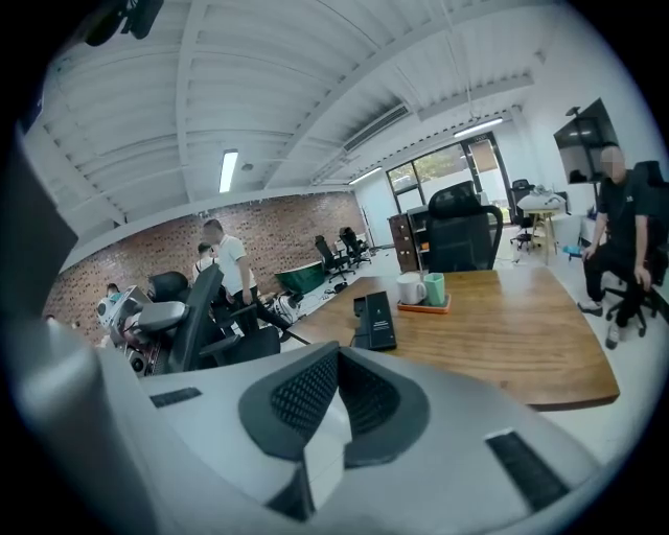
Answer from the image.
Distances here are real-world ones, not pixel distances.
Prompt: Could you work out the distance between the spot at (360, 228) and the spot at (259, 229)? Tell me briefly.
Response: Just about 3.33 m.

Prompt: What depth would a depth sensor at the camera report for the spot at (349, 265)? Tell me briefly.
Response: 4.16 m or so.

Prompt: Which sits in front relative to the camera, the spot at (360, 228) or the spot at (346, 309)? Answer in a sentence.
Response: The spot at (346, 309) is nearer.

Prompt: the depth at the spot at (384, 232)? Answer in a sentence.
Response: That's 5.02 m.

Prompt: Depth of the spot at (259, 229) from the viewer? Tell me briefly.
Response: Somewhere near 3.30 m.

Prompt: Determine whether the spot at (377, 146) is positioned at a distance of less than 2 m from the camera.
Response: no

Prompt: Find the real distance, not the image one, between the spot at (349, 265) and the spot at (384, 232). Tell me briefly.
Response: Best guess: 1.86 m.

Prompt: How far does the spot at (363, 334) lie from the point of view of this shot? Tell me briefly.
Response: Depth: 0.43 m.

